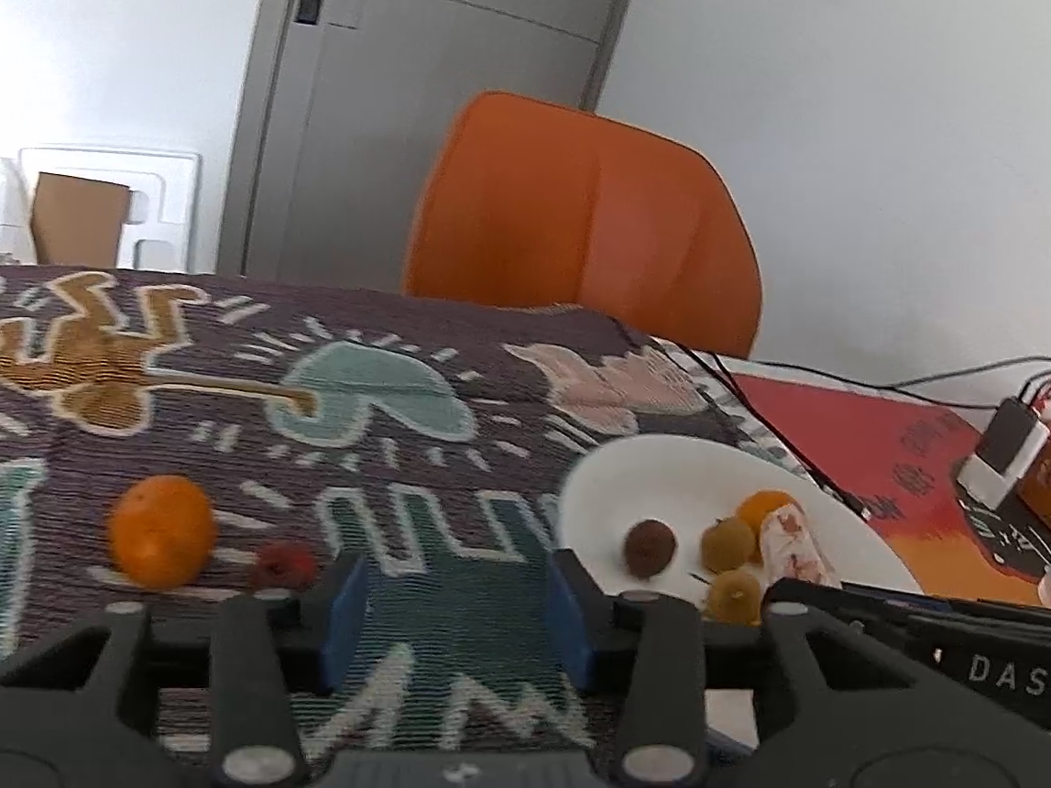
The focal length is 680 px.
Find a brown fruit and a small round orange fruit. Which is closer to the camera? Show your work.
Brown fruit: at (648, 541), depth ≈ 29.2 cm
Small round orange fruit: at (158, 525), depth ≈ 21.9 cm
Depths: 21.9 < 29.2
Closer: small round orange fruit
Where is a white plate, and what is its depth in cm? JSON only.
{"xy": [688, 484], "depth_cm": 34.4}
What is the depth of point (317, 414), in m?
0.349
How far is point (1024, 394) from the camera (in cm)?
49.1
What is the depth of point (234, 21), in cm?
131.4
